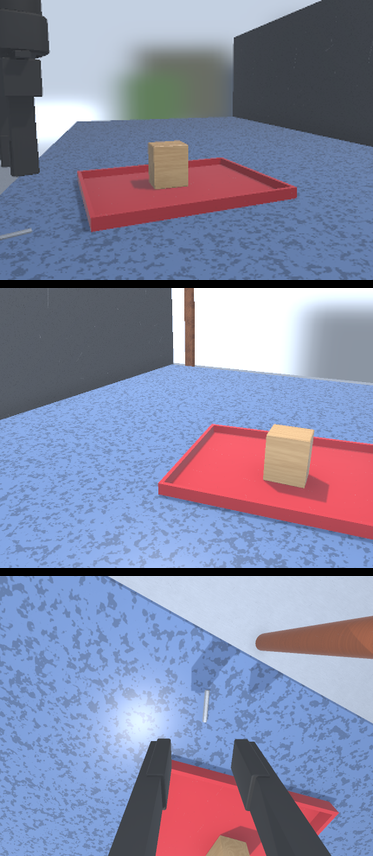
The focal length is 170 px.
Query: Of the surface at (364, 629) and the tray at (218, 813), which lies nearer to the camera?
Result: The tray at (218, 813)
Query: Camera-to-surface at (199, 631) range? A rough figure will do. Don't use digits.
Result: Six inches
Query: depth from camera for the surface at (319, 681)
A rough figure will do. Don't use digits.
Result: Forty-one inches
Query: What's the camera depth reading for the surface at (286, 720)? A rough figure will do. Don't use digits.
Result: Seven inches
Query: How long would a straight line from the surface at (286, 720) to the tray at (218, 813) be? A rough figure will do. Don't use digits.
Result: Six inches
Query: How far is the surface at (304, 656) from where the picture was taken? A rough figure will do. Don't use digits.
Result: Thirty-nine inches
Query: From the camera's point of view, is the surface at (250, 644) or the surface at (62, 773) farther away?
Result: The surface at (250, 644)
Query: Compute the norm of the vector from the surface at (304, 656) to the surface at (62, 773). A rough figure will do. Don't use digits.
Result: Forty-seven inches
